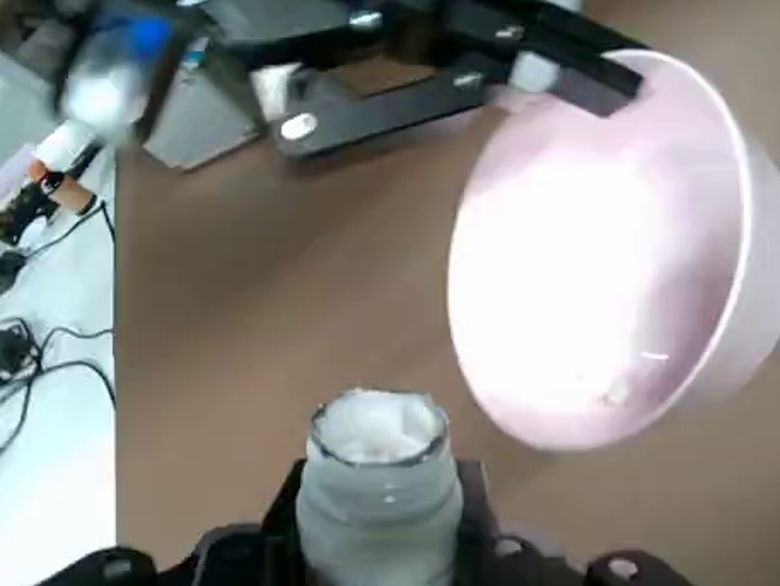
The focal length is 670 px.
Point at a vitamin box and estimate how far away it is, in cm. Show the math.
Position in the image: (374, 492)
Endpoints: (299, 533), (456, 533)
Span in the image = 456 − 299 = 157 px
Actual span ≈ 2.9 cm
Distance from the camera = focal length × actual span ÷ span in the image = 670 × 2.9 ÷ 157 = 12.4 cm
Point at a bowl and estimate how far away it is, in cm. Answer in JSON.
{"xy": [613, 289], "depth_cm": 27.1}
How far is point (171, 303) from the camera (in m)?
0.759
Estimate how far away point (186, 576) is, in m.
0.102
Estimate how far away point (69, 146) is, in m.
1.201
